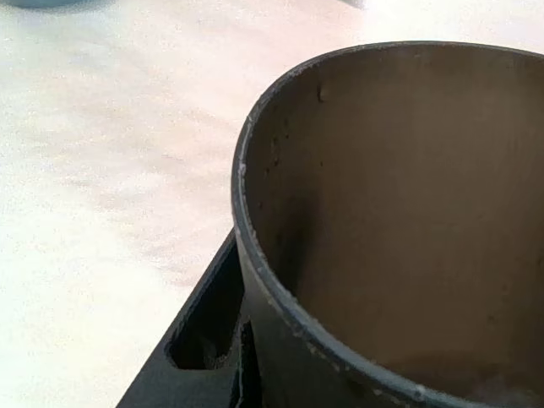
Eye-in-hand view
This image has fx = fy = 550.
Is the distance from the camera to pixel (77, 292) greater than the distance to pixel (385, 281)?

Yes.

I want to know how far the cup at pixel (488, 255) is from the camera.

4.9 inches, roughly.

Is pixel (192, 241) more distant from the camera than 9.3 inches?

Yes.

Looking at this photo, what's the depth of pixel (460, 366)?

Close to 5.3 inches.

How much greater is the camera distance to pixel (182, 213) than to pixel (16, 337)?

I'd say 3.7 inches.

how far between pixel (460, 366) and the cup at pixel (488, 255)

Just about 1.3 inches.

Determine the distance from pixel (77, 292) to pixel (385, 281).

Somewhere around 11.6 inches.

